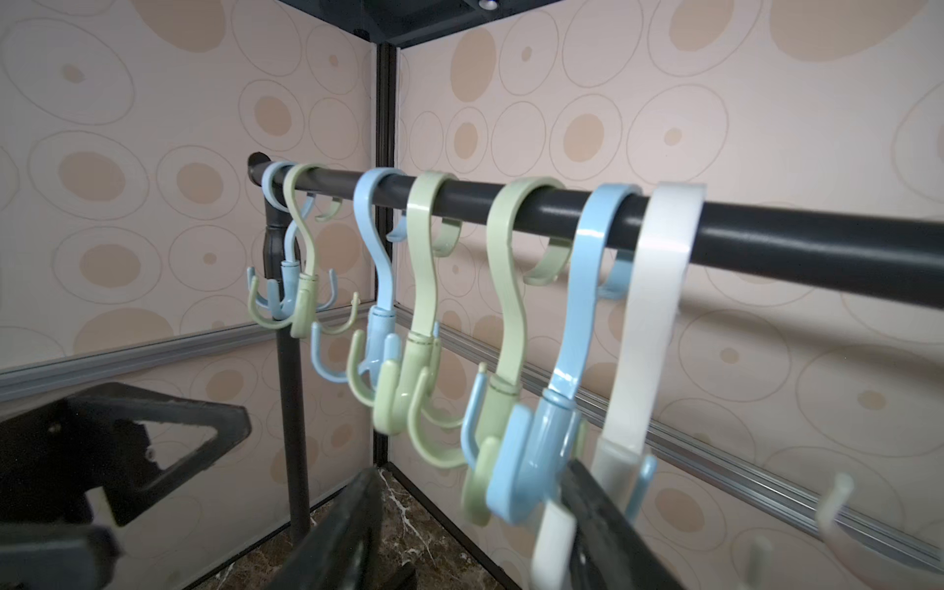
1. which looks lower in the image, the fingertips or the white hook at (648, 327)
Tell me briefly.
The fingertips are lower in the image.
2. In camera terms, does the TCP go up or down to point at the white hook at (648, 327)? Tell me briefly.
Up, as the camera sees it.
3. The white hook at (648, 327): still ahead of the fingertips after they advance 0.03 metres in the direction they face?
Nope.
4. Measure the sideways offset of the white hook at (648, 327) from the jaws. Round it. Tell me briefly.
I'd say 0.05 metres to the right.
